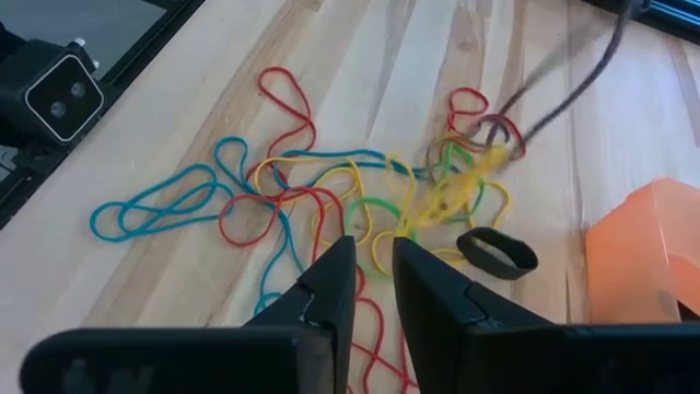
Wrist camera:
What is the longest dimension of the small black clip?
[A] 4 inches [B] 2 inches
B
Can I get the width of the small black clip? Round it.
1 inch.
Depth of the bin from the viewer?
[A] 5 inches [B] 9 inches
B
